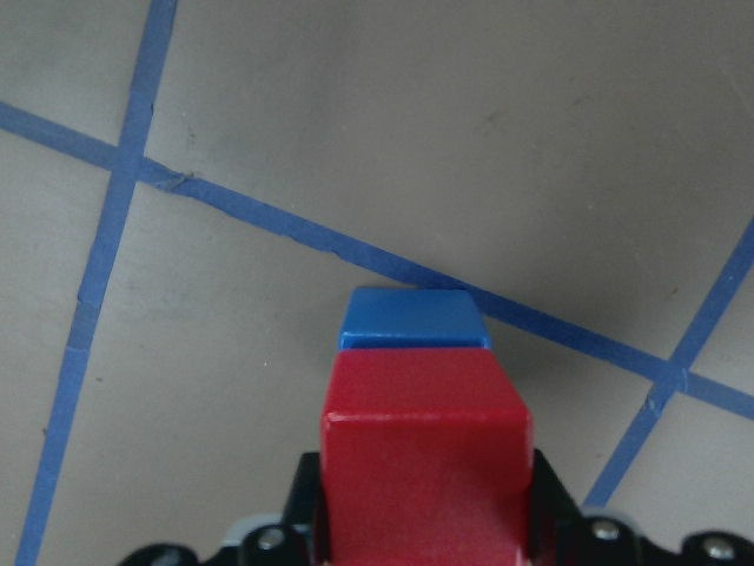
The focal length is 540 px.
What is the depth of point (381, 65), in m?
0.197
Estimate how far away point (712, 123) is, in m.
0.199
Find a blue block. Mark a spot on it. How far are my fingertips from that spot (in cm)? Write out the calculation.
Where the fingertips would meet: pixel (421, 484), depth ≈ 16.0 cm
Blue block: pixel (411, 322), depth ≈ 18.3 cm
Forward = object depth - fingertip depth = 18.3 - 16.0 = 2.3 cm
Right of the fingertips ≈ -0.2 cm
Down from the fingertips ≈ -4.5 cm
Straight-line distance = √(forward² + right² + down²) = √(2.3² + (-0.2)² + (-4.5)²) = 5.1 cm
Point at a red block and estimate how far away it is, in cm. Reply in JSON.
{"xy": [424, 454], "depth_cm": 12.8}
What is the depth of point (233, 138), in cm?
20.6
